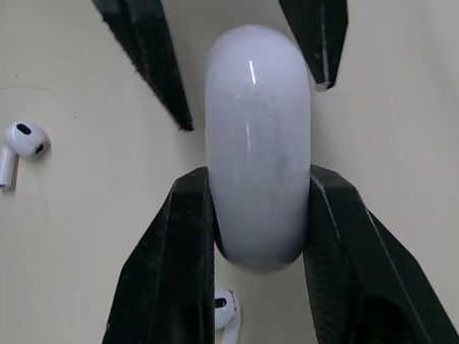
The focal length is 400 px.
How long is the case at [258, 146] at its longest point? (Unit: mm) Roughly is fine.

51 millimeters

